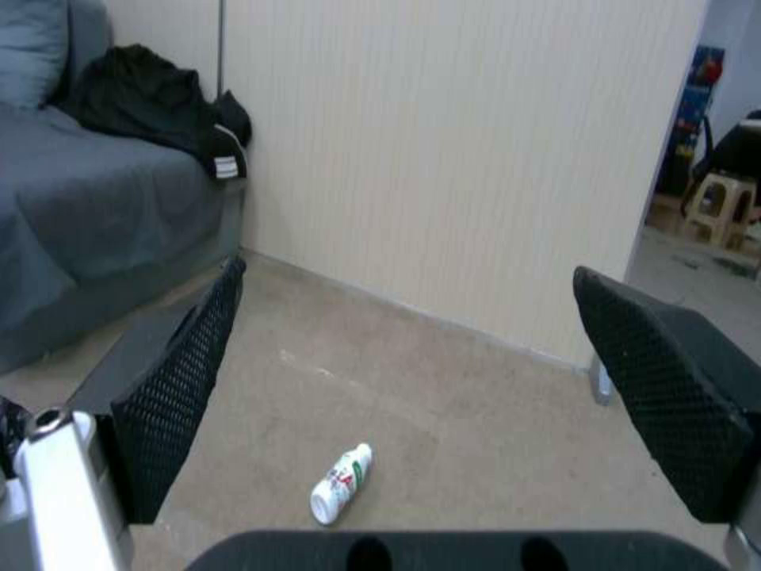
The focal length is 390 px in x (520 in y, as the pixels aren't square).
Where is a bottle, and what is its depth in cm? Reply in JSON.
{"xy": [342, 484], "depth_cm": 62.6}
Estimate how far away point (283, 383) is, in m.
0.88
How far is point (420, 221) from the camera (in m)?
1.21
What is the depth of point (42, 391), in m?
0.73
